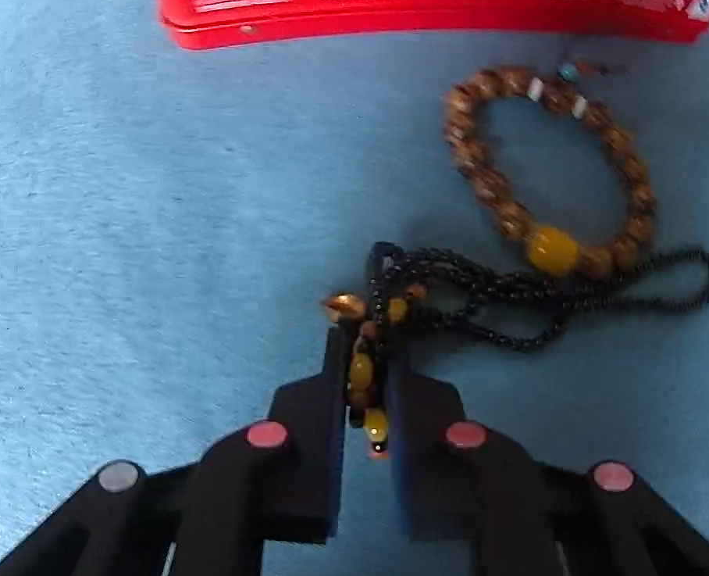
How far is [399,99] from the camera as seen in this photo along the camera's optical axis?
14.3 centimetres

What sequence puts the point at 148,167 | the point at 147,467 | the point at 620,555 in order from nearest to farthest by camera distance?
1. the point at 620,555
2. the point at 147,467
3. the point at 148,167

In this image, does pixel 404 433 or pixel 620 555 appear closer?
pixel 620 555

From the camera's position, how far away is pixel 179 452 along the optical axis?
117 millimetres

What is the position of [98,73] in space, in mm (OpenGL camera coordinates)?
(-95, 76, -144)

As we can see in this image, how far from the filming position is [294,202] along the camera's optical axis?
0.13 metres

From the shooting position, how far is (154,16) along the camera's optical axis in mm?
151

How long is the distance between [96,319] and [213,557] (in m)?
0.09

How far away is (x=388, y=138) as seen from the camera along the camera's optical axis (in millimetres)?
139

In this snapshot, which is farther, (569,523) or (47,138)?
(47,138)

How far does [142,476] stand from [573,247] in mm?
119

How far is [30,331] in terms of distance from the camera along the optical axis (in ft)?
0.40

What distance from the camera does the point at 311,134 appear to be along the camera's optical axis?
0.457ft

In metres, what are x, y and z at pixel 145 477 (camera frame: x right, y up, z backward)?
(-0.035, -0.033, -0.071)

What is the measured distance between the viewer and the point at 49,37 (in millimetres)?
149

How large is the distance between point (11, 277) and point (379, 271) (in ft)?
0.39

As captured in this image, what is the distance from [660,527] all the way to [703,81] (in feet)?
0.62
